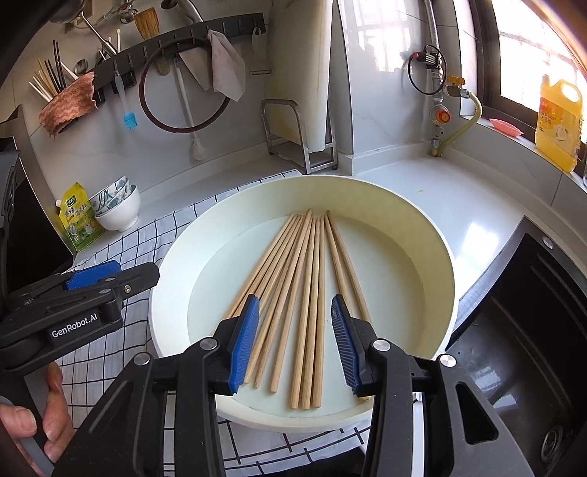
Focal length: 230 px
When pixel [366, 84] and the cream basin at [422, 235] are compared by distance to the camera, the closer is the cream basin at [422, 235].
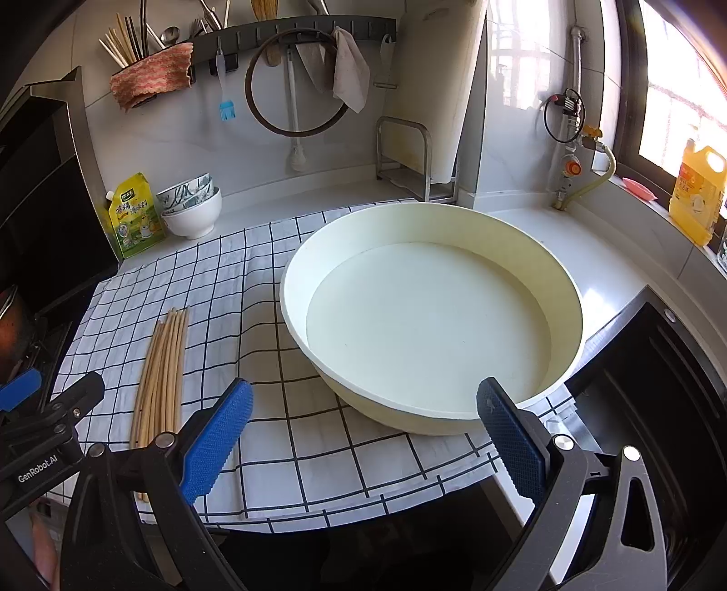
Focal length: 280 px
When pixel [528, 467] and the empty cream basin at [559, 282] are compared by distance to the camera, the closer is pixel [528, 467].
